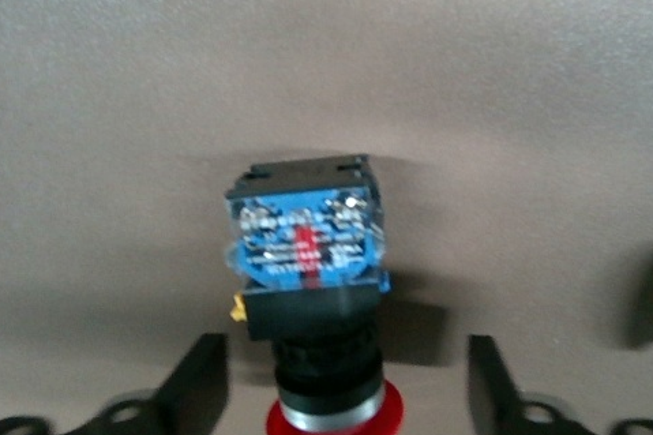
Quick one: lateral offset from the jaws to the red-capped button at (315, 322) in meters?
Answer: 0.005 meters to the left
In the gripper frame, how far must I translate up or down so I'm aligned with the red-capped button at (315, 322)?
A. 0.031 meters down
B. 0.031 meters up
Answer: B
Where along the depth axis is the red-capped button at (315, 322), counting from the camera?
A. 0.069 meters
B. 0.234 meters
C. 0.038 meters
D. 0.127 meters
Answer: D
